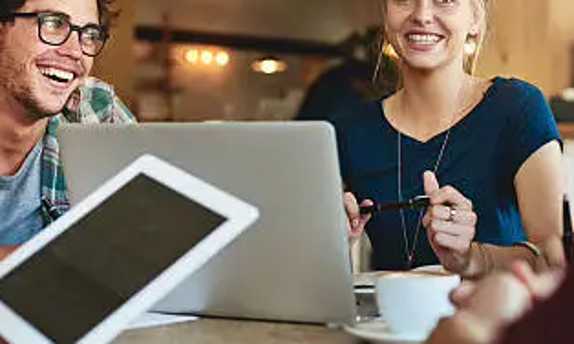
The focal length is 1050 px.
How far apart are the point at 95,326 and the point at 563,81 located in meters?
4.30

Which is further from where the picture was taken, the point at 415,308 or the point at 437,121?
the point at 437,121

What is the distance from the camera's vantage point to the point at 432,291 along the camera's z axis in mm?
1340

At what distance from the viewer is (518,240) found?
243cm

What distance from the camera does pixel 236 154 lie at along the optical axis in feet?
4.90

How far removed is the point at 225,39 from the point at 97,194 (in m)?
12.1

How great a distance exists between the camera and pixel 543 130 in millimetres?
2392

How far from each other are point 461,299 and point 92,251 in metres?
0.45

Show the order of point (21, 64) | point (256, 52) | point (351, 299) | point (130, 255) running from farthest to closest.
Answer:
point (256, 52) > point (21, 64) > point (351, 299) > point (130, 255)

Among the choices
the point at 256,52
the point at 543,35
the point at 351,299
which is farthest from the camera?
the point at 256,52

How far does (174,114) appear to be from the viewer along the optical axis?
41.2ft

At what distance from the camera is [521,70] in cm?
511

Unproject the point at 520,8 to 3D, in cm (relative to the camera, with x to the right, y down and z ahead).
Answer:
(115, -80, 515)

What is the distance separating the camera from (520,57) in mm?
5100

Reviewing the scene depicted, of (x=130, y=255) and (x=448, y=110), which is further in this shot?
(x=448, y=110)

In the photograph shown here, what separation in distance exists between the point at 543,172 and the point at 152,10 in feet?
35.8

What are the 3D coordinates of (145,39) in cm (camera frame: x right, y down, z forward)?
(-173, -162, 1279)

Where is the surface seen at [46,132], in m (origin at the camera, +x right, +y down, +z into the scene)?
(-0.52, -0.09, 2.29)

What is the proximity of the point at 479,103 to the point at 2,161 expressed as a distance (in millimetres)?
1110

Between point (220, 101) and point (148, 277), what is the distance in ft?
42.2

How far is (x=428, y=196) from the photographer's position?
6.44ft

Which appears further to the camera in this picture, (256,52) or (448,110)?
(256,52)

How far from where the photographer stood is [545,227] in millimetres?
2286
